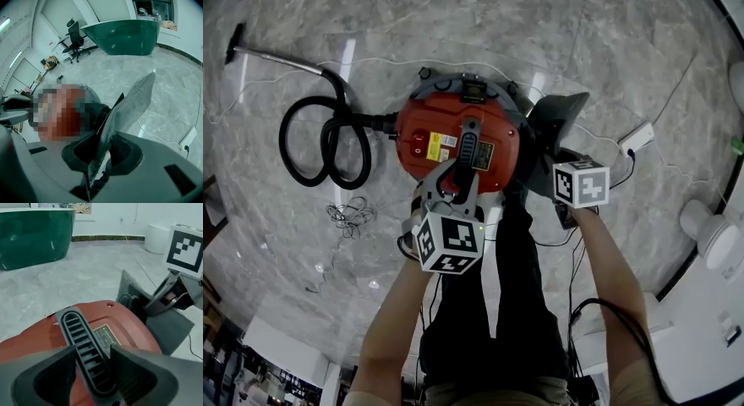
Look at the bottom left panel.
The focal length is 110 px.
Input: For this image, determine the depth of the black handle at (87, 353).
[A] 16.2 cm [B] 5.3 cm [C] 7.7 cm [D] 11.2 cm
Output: D
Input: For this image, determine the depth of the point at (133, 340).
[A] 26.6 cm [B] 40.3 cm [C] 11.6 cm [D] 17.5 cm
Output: D
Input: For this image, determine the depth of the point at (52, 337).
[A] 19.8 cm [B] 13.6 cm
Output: B
